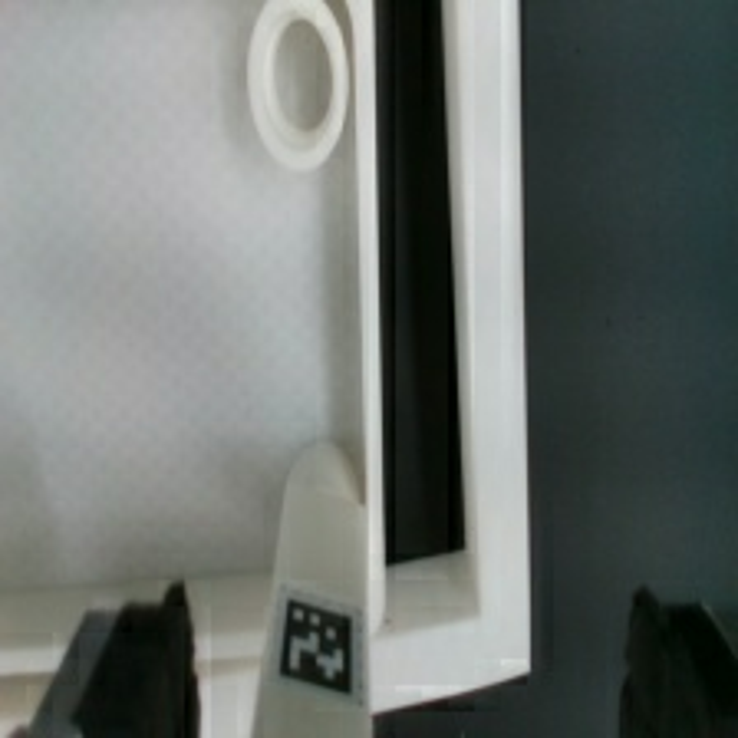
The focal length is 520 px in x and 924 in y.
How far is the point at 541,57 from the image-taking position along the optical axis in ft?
0.659

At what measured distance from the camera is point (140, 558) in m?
0.228

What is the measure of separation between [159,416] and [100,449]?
2.6 cm

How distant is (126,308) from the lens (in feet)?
0.686

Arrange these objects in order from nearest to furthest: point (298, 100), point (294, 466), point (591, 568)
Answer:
point (298, 100) → point (294, 466) → point (591, 568)

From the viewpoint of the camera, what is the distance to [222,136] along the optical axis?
19.9cm

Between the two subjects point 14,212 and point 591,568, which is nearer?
point 14,212

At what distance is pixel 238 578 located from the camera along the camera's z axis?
0.231 m

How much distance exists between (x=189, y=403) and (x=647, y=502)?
0.672ft

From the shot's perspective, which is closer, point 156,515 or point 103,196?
point 103,196

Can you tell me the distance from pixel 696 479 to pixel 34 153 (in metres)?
0.289

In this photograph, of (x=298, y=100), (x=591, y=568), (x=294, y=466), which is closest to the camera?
(x=298, y=100)

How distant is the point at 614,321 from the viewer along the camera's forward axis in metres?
0.222

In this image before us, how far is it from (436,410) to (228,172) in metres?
0.102

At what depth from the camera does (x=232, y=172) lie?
20.1 cm

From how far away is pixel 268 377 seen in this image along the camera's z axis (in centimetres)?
21.7

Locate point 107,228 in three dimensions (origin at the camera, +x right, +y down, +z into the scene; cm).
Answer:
(-10.4, -2.9, 20.3)

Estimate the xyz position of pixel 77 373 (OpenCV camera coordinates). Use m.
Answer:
(-0.121, 0.002, 0.213)

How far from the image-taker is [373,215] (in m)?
0.195

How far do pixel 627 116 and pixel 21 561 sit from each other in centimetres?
27.4

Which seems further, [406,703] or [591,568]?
[591,568]

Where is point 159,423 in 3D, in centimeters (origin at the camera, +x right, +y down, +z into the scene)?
(-9.0, 1.4, 21.9)
